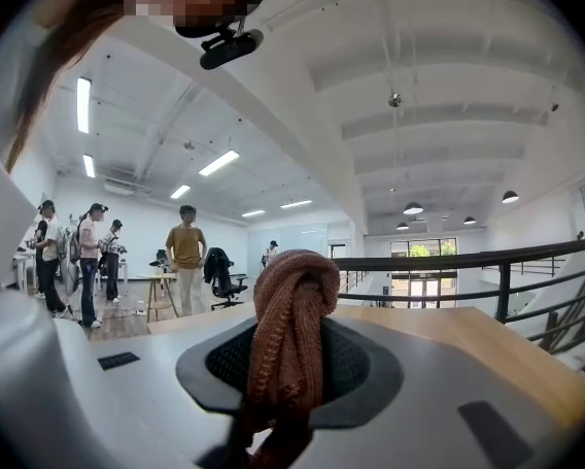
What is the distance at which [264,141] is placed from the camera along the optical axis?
3.419 meters

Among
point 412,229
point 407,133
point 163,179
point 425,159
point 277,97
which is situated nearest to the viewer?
point 277,97

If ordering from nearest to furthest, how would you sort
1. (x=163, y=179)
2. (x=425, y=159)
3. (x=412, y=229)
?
(x=425, y=159) < (x=163, y=179) < (x=412, y=229)

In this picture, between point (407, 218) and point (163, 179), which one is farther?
point (407, 218)

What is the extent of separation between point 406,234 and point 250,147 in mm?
6606

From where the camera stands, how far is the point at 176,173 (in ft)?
14.308

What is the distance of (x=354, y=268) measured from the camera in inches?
35.65

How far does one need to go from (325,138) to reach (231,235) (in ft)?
21.635

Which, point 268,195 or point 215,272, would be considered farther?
point 268,195

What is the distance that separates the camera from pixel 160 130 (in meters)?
2.420

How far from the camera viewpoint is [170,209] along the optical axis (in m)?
5.472

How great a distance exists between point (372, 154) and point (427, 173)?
1952 millimetres

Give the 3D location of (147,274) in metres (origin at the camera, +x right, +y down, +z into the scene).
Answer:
(-5.538, 1.516, 4.577)

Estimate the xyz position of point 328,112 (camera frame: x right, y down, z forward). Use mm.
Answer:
(674, -2302, 2493)

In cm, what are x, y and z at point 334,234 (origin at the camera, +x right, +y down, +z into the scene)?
(167.5, -0.1, 614.1)

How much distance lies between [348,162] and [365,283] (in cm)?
412.4

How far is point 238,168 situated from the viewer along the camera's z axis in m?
4.507

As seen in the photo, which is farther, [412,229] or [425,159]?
[412,229]

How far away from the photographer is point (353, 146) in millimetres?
3390

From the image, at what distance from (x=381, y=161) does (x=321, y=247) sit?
12.151 ft

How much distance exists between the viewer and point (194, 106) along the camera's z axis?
2.170m

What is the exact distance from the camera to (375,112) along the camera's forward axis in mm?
2393

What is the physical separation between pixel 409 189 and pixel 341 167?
11.175ft
